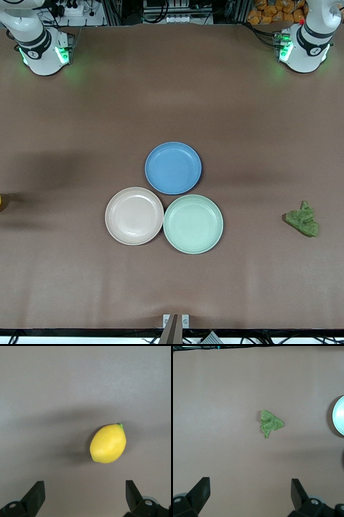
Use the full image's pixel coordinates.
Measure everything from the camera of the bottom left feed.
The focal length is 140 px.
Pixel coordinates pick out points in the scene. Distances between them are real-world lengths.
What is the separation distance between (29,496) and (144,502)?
9.4cm

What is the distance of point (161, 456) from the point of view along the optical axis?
0.970ft

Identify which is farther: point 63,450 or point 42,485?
point 63,450

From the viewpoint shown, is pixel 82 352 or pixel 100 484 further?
pixel 100 484

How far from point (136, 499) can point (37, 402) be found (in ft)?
0.856

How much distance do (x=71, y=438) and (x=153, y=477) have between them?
20.8 cm

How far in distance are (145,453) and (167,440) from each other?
2.15 inches

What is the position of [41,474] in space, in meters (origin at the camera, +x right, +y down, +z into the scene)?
(-0.104, 0.102, 0.332)

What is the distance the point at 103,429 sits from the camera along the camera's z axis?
10.17 inches

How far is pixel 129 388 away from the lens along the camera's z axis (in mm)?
271

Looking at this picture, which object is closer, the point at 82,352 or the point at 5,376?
the point at 82,352

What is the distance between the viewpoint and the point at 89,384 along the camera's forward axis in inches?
10.93

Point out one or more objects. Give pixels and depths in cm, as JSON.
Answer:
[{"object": "lemon", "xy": [108, 444], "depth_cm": 24.1}]

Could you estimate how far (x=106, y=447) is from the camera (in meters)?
0.241

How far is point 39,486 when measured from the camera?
0.137 m

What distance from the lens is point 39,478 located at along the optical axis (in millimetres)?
334

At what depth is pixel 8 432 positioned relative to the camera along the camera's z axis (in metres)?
0.316

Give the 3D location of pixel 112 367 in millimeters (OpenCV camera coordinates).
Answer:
(53, -126, 266)
